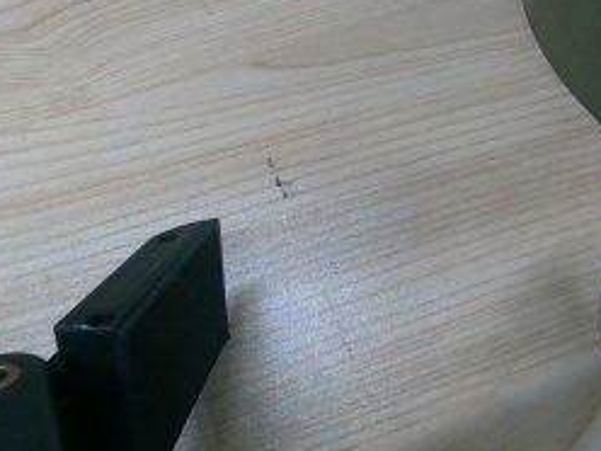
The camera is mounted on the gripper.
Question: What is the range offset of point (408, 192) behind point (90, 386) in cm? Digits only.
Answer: 5.2

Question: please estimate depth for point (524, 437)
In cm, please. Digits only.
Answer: 8.9

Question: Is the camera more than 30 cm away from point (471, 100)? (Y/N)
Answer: N.

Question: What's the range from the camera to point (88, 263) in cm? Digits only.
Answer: 11.7

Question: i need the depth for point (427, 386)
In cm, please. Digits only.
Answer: 9.6

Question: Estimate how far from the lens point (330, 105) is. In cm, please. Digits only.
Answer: 13.1

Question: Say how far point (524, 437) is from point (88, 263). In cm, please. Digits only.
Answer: 9.4

